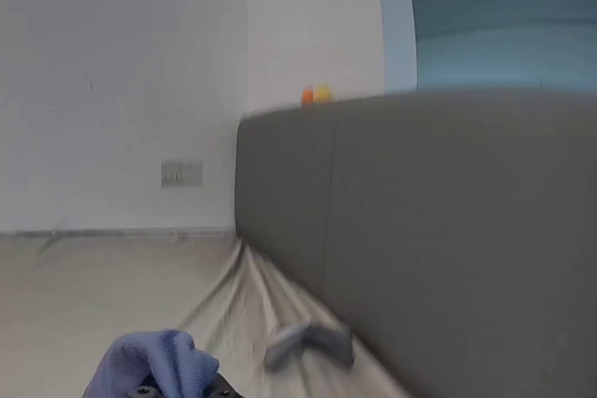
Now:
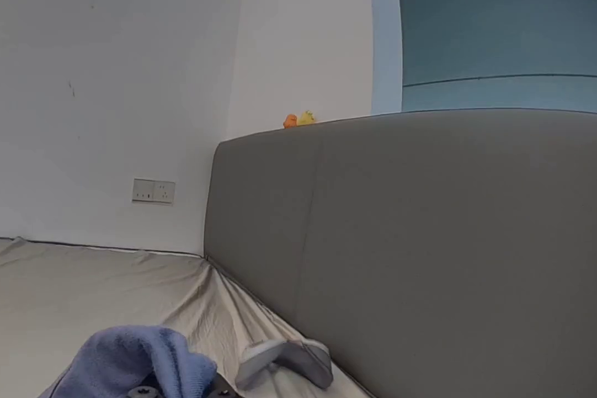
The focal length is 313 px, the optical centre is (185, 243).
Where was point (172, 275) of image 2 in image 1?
[206, 256]
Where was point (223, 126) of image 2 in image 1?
[242, 99]
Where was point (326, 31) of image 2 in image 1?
[333, 2]
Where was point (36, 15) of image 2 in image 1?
[41, 16]
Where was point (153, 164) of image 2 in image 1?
[177, 147]
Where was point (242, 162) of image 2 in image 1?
[264, 139]
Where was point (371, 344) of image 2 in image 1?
[390, 324]
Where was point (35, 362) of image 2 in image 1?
[80, 356]
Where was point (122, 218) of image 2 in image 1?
[153, 203]
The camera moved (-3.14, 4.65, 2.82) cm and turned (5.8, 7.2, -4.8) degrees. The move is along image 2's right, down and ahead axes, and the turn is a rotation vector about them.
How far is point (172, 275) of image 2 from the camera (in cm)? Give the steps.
Same point in image 1: (206, 256)
Lens distortion: small
Corrected for the turn = (206, 256) rotated by (-5.8, -7.2, 4.8) degrees = (164, 288)
Shift in y = 288 − 275 = 13 px
Pixels from centre = 288 − 243 = 45 px
Depth = (focal length × move down − pixels from centre × move ahead) / shift = (313 × 4.65 − 45 × 2.82) / 13 = (1455.45 − 126.9) / 13 = 1328.55 / 13 = 102.2 cm
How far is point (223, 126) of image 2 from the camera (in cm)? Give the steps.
Same point in image 1: (242, 99)
Lens distortion: too large to triangulate
Depth by eye ≈ 131.4 cm
